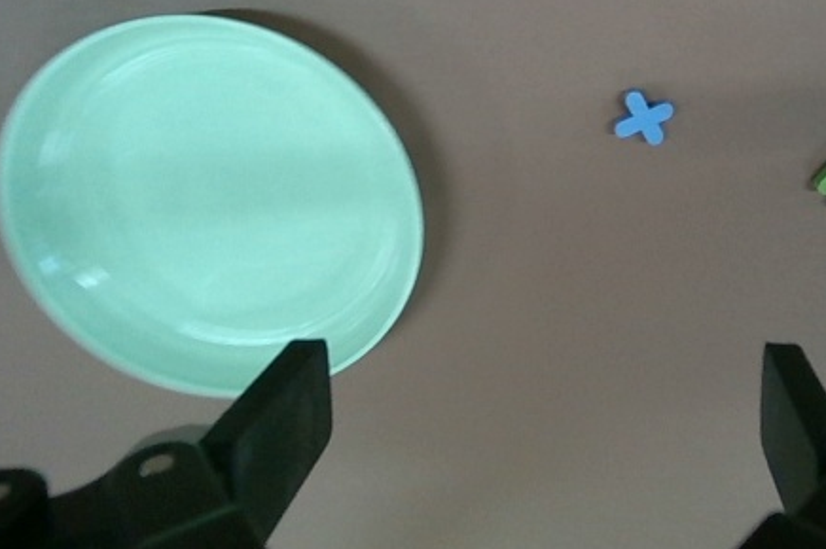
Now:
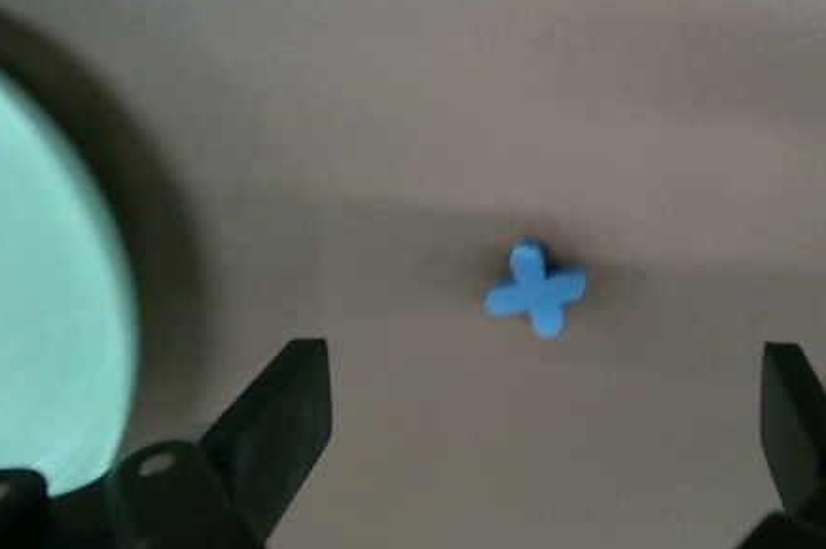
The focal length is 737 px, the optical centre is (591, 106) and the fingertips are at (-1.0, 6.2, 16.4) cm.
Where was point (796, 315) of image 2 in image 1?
[803, 102]
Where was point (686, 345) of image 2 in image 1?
[740, 133]
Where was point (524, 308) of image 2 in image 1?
[639, 130]
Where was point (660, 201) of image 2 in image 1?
[707, 47]
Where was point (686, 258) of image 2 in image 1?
[730, 79]
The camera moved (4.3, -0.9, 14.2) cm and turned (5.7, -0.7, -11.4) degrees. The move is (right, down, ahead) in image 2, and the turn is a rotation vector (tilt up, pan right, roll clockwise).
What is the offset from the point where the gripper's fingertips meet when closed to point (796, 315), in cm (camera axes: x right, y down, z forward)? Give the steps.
In image 1: (803, 102)
Lens distortion: small
Corrected for the turn = (803, 102) rotated by (-5.7, 0.7, 11.4) degrees = (804, 219)
Disparity in y = 219 - 315 = -96 px
Pixels from centre = 219 - 106 = 113 px
Depth = (focal length * move down - pixels from centre * move ahead) / disparity = (737 * (-0.9) - 113 * 14.2) / (-96) = (-663.3 - 1604.6) / (-96) = -2267.9 / (-96) = 23.6 cm
Right of the camera = (x - centre x) * depth / focal length = (796 - 591) * 23.6 / 737 = 6.6 cm
Down from the camera = (y - centre y) * depth / focal length = (315 - 106) * 23.6 / 737 = 6.7 cm
From the fingertips = (right, down, depth) - fingertips = (6.6, 6.7, 23.6) - (-1.0, 6.2, 16.4) = (7.6, 0.5, 7.2) cm
Between the fingers? no
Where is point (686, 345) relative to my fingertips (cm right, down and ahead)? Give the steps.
In image 1: (740, 133)
Lens distortion: small
Corrected for the turn = (740, 133) rotated by (-5.7, 0.7, 11.4) degrees = (735, 237)
Disparity in y = 237 - 345 = -108 px
Pixels from centre = 237 - 106 = 131 px
Depth = (focal length * move down - pixels from centre * move ahead) / disparity = (737 * (-0.9) - 131 * 14.2) / (-108) = (-663.3 - 1860.2) / (-108) = -2523.5 / (-108) = 23.4 cm
Right of the camera = (x - centre x) * depth / focal length = (686 - 591) * 23.4 / 737 = 3.0 cm
Down from the camera = (y - centre y) * depth / focal length = (345 - 106) * 23.4 / 737 = 7.6 cm
From the fingertips = (right, down, depth) - fingertips = (3.0, 7.6, 23.4) - (-1.0, 6.2, 16.4) = (4.0, 1.4, 7.0) cm
Between the fingers? no
